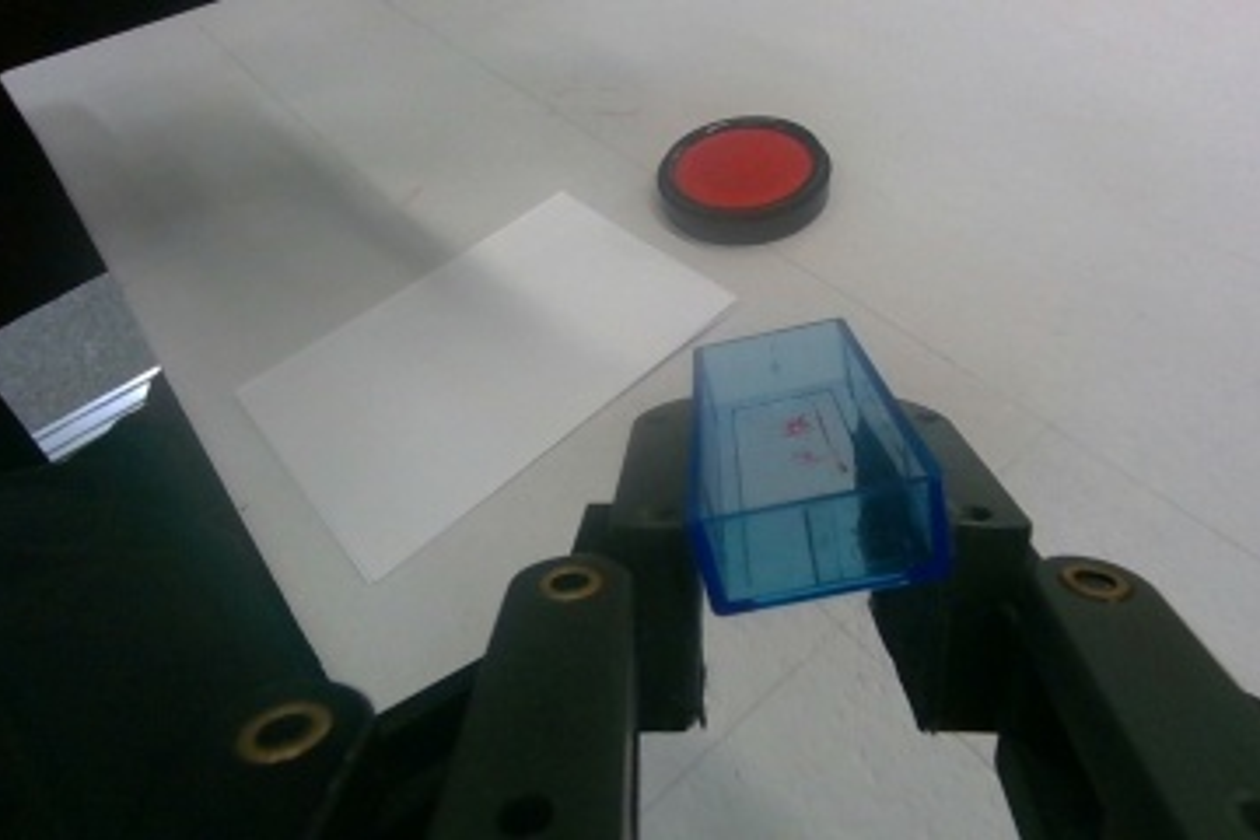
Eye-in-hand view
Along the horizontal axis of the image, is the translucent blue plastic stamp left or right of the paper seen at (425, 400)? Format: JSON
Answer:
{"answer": "right"}
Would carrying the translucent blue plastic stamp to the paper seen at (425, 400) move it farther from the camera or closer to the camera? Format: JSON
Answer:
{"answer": "farther"}
